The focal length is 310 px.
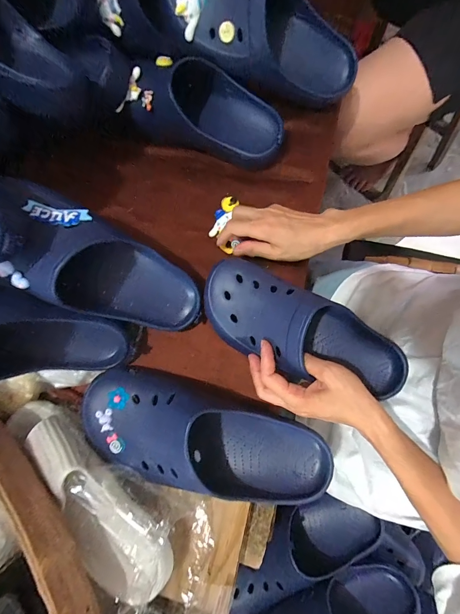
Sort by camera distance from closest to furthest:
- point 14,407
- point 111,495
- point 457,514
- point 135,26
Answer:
point 457,514 < point 111,495 < point 14,407 < point 135,26

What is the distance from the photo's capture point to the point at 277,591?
1.535 ft

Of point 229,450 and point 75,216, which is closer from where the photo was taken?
point 75,216

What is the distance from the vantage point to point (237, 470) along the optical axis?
36.7 cm

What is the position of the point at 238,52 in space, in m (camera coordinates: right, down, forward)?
(0.012, -0.348, 0.419)

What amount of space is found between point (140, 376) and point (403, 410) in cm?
33.5

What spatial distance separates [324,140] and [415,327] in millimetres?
314

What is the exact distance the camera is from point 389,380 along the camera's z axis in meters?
0.370

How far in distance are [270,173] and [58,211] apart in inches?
11.99

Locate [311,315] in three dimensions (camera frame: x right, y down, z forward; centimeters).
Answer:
(8.9, 0.9, 33.4)

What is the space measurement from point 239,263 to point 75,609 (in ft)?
1.265

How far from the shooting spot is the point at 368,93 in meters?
0.533

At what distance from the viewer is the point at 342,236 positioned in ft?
1.212

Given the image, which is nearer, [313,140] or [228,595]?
[228,595]

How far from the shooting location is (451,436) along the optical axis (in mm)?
288

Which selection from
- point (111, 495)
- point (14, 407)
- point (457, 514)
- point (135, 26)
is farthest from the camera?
point (135, 26)

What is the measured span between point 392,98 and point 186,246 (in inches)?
18.08

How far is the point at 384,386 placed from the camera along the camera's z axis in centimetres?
37.3

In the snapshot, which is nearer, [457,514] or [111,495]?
[457,514]

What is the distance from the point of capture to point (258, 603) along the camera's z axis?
0.474m

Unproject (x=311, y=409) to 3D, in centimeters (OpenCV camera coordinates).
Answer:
(8.3, 10.5, 31.4)

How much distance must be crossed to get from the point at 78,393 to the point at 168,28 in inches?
20.63

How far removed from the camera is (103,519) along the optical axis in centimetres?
30.6
